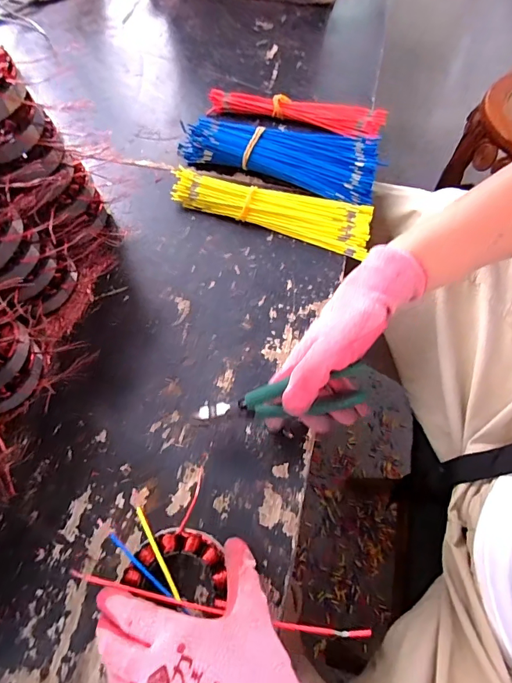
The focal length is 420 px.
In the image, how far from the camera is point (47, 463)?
38.5 cm

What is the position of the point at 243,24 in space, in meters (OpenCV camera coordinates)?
(-0.021, -0.517, 0.717)

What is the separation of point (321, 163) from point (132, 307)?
0.941 ft

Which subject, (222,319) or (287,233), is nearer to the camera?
(222,319)

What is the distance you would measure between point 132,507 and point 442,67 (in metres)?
1.87

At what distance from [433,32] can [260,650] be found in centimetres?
192.5

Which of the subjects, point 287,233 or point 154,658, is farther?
point 287,233

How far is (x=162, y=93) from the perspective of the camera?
2.100ft

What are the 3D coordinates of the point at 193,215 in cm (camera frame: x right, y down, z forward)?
(-7.6, -15.3, 52.5)

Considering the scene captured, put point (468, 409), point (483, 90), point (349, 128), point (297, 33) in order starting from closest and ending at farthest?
point (468, 409) → point (349, 128) → point (297, 33) → point (483, 90)

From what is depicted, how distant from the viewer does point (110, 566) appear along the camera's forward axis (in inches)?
13.40

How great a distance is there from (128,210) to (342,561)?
2.476ft

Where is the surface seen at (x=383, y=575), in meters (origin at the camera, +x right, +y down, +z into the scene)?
(0.249, 0.460, 0.815)

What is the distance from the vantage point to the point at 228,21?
71.6 centimetres

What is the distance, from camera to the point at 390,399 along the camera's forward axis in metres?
0.99

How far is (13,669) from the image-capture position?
1.006ft

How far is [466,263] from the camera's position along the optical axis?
0.34 metres

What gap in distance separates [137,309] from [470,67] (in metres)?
1.76

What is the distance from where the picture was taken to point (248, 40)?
701 millimetres

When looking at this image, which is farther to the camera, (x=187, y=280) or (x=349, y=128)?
(x=349, y=128)

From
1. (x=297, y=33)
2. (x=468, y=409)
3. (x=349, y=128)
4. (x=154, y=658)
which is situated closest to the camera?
(x=154, y=658)

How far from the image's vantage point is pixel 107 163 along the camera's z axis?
565 millimetres

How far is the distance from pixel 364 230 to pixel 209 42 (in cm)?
45.3
